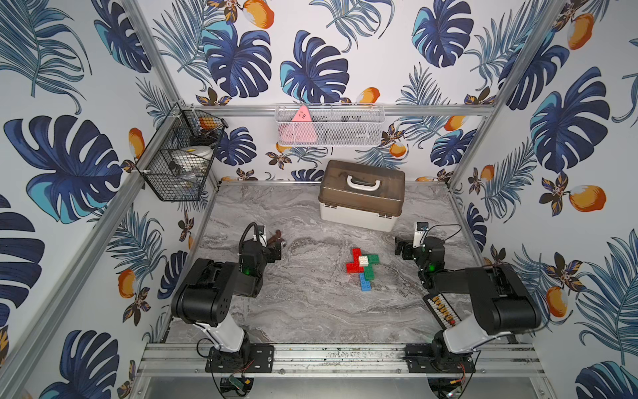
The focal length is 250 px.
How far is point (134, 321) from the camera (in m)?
0.730
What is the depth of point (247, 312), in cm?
85.4
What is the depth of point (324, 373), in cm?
74.6
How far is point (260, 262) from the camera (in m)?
0.777
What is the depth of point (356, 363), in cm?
75.6
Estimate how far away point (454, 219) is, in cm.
110.9
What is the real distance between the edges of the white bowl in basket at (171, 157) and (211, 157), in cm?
12.3
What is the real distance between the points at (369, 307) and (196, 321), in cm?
56.1
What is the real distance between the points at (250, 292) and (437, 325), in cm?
62.1
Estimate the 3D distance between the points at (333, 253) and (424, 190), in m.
0.581
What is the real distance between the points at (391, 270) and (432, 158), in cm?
57.8
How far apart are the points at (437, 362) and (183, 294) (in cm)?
67.5
